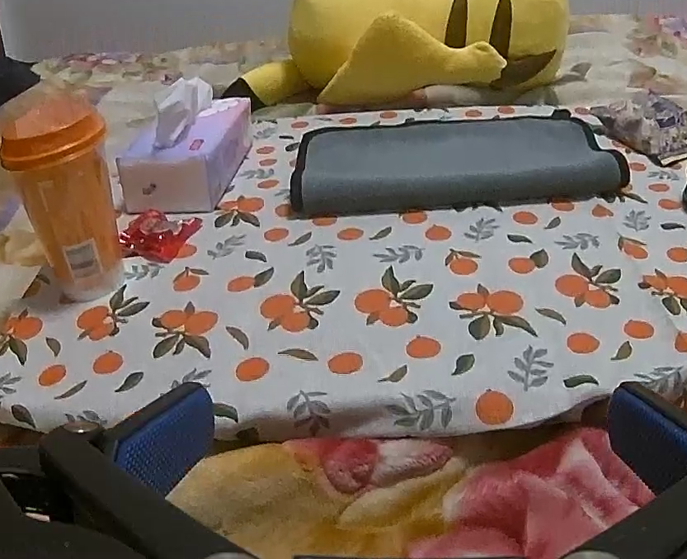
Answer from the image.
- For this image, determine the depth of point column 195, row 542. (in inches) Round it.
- 3 in from the camera.
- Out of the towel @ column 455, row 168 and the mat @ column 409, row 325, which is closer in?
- The mat, by the look of it.
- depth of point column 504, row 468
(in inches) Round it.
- Somewhere near 13 in.
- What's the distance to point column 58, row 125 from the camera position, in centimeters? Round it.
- The depth is 38 cm.
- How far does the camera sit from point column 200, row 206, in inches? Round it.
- Depth: 22 in.
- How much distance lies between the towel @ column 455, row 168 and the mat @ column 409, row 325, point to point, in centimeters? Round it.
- It's about 21 cm.
